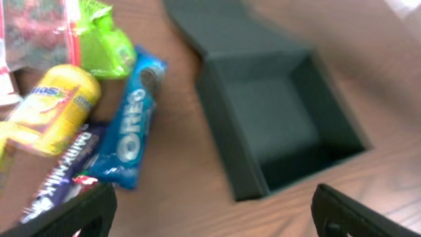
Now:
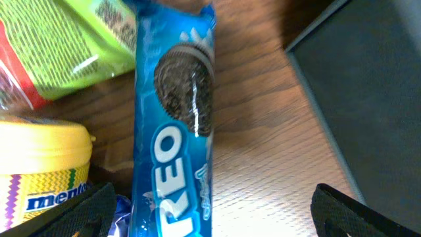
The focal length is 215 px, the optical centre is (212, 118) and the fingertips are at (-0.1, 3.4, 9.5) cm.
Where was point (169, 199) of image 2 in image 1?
[133, 115]
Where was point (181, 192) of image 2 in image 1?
[139, 115]
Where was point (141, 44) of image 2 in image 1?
[137, 65]
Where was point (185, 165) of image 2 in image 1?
[143, 105]
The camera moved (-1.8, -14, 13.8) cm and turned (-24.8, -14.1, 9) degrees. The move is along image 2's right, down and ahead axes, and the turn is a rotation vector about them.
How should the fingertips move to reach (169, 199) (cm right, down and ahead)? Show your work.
Match in image 1: (133, 115)
Lens distortion: small
Corrected for the turn = (133, 115) rotated by (24.8, 14.1, -9) degrees = (178, 28)
Disparity in y = 28 - 199 = -171 px
Pixels from centre = 28 - 118 = -90 px
Depth = (focal length * move down - pixels from centre * move ahead) / disparity = (215 * (-14) - (-90) * 13.8) / (-171) = (-3010 - (-1242)) / (-171) = -1768 / (-171) = 10.3 cm
Right of the camera = (x - centre x) * depth / focal length = (169 - 212) * 10.3 / 215 = -2.1 cm
Down from the camera = (y - centre y) * depth / focal length = (199 - 118) * 10.3 / 215 = 3.9 cm
From the fingertips = (right, down, depth) - fingertips = (-2.1, 3.9, 10.3) - (-0.1, 3.4, 9.5) = (-2.0, 0.5, 0.8) cm
If I closed now, would that point be between the fingertips? maybe
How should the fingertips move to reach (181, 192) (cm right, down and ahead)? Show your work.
Match in image 1: (139, 115)
Lens distortion: small
Corrected for the turn = (139, 115) rotated by (24.8, 14.1, -9) degrees = (184, 26)
Disparity in y = 26 - 192 = -166 px
Pixels from centre = 26 - 118 = -92 px
Depth = (focal length * move down - pixels from centre * move ahead) / disparity = (215 * (-14) - (-92) * 13.8) / (-166) = (-3010 - (-1269.6)) / (-166) = -1740.4 / (-166) = 10.5 cm
Right of the camera = (x - centre x) * depth / focal length = (181 - 212) * 10.5 / 215 = -1.5 cm
Down from the camera = (y - centre y) * depth / focal length = (192 - 118) * 10.5 / 215 = 3.6 cm
From the fingertips = (right, down, depth) - fingertips = (-1.5, 3.6, 10.5) - (-0.1, 3.4, 9.5) = (-1.4, 0.2, 1.0) cm
If I closed now, would that point be between the fingertips? maybe
